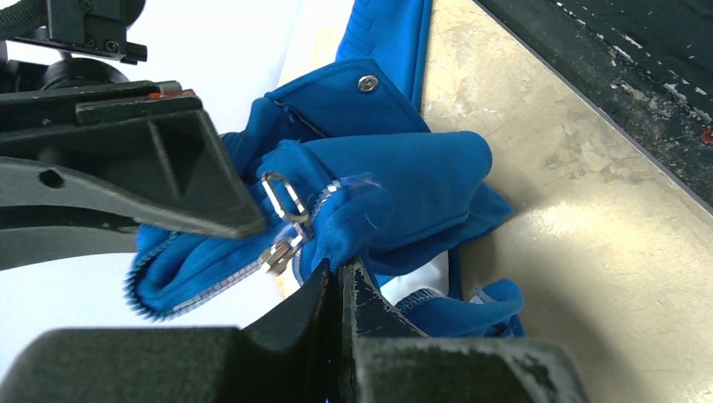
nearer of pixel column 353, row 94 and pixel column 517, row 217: Pixel column 353, row 94
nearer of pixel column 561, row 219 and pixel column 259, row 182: Pixel column 259, row 182
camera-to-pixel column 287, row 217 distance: 137 millimeters
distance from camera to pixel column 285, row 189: 148 millimeters
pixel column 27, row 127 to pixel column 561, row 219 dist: 357 millimeters
